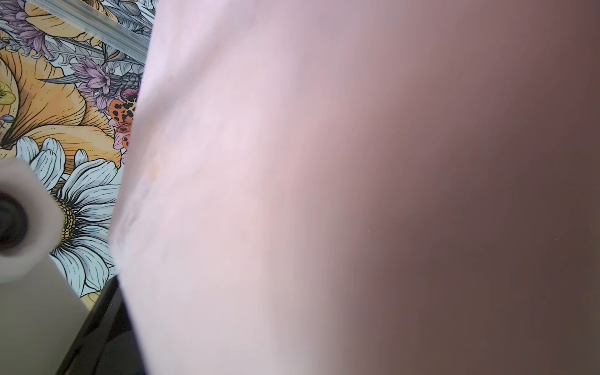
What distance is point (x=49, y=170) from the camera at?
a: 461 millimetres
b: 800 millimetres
a
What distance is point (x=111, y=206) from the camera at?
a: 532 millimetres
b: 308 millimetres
a
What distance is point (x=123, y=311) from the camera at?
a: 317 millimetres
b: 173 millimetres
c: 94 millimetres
c
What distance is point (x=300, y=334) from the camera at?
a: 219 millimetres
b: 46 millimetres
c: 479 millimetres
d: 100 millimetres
d
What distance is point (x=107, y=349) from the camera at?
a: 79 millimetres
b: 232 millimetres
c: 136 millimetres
a
